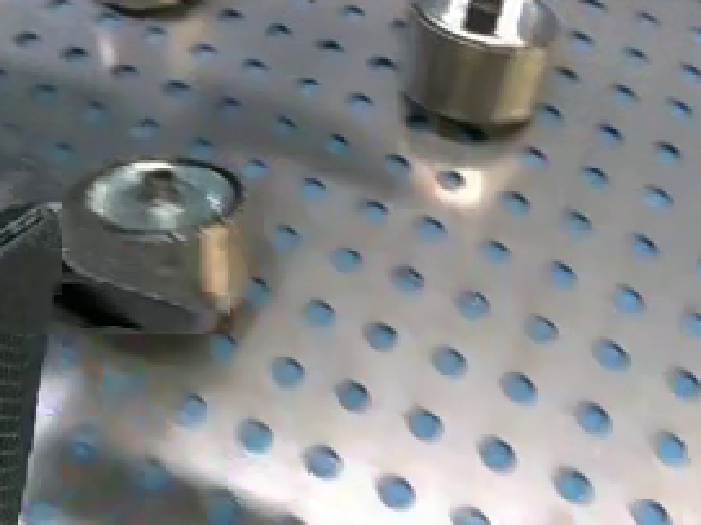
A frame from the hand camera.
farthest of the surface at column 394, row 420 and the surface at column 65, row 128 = The surface at column 65, row 128.
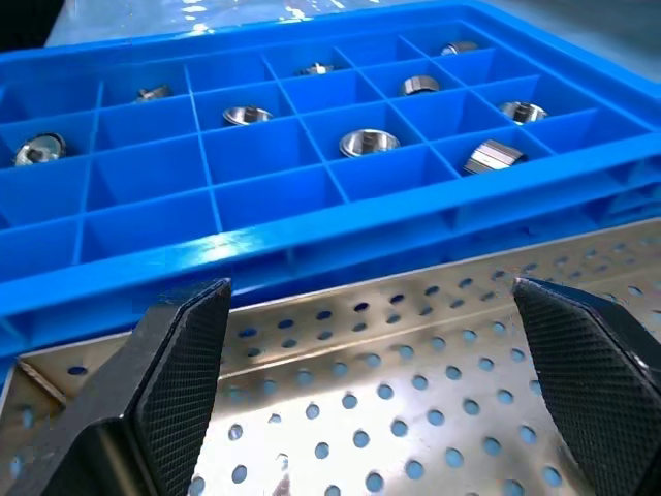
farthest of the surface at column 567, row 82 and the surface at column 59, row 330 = The surface at column 567, row 82.
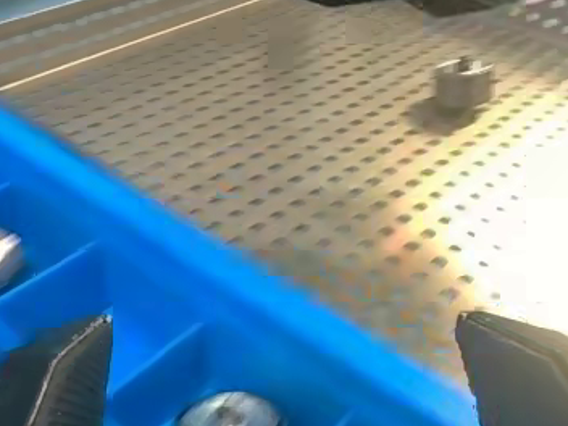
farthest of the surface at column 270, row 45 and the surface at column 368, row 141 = The surface at column 270, row 45.
